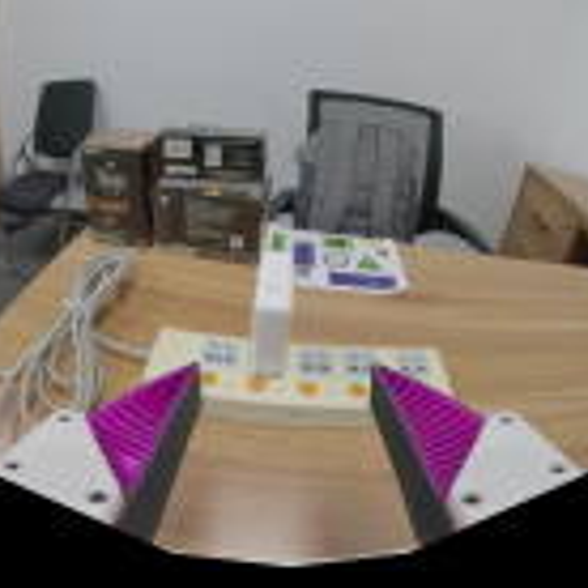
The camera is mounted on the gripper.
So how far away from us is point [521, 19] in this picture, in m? Around 1.055m.
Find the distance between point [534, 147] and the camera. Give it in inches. 55.6in.
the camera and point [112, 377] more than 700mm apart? nope
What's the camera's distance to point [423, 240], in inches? It's 69.2in away.
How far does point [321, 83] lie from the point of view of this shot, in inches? Roughly 52.9in from the viewpoint.
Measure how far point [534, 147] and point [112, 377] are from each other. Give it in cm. About 187.7cm apart.
